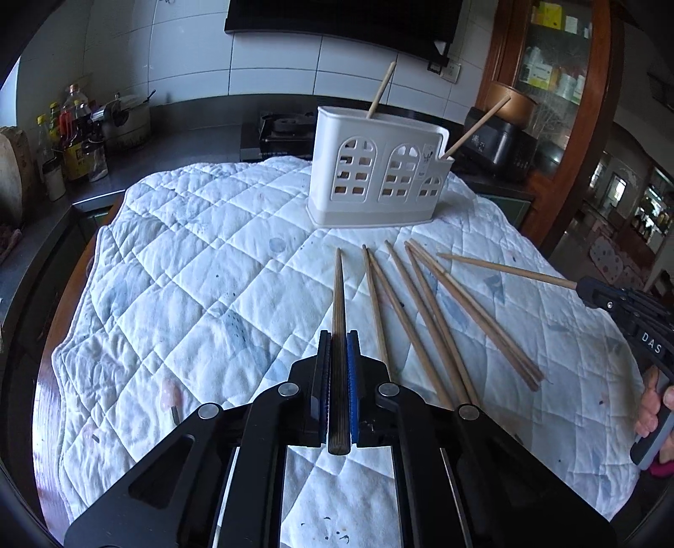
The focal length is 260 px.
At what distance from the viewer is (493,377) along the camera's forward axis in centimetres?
19.7

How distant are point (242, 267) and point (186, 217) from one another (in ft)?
0.458

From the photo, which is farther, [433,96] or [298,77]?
[433,96]

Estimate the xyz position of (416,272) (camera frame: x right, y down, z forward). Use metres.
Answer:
(0.087, 0.000, 0.286)

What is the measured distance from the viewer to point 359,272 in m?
0.275

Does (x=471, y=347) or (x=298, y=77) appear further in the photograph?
(x=298, y=77)

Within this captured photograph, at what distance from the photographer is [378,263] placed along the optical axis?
0.290 metres

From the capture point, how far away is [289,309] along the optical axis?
0.737 ft

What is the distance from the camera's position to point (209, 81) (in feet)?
2.180

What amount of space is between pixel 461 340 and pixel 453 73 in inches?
50.06

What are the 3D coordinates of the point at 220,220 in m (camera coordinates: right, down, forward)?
(-0.154, -0.067, 0.306)

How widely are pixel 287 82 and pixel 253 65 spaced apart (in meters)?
0.155

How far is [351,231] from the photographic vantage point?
328 millimetres

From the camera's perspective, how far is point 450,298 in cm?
26.6

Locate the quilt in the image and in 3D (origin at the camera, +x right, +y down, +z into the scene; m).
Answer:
(190, 274), at (-0.152, 0.002, 0.233)

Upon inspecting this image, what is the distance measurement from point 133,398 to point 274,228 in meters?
0.244

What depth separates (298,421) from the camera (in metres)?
0.065

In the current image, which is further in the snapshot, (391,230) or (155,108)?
(155,108)
